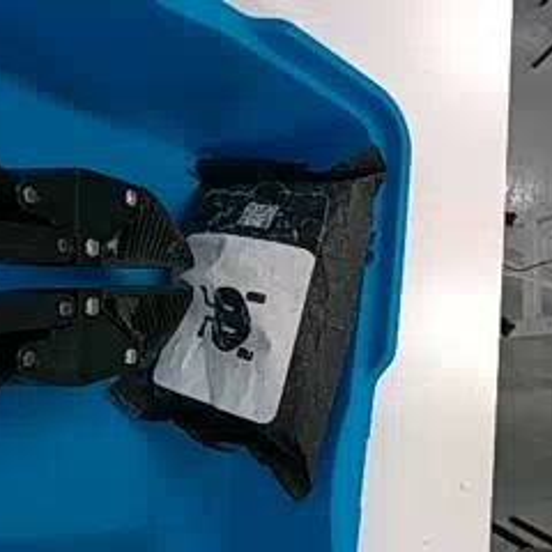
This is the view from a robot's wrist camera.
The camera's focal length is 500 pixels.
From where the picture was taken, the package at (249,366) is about 17.7 centimeters away.
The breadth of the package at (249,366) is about 6.4 centimeters.
